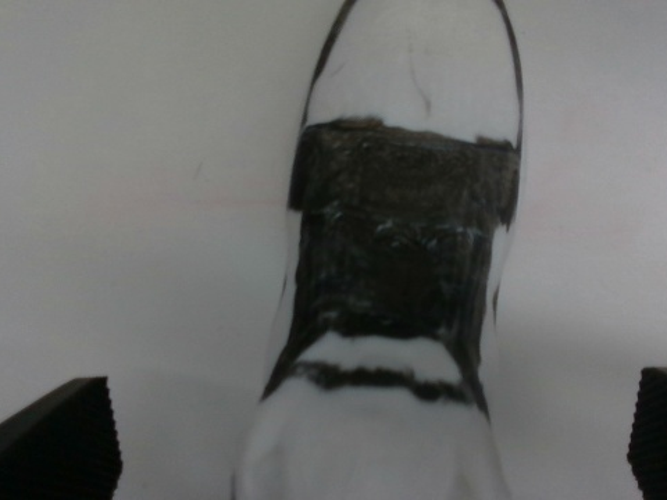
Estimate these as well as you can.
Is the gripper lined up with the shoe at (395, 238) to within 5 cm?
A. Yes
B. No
A. Yes

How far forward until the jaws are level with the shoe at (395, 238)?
0.6 cm.

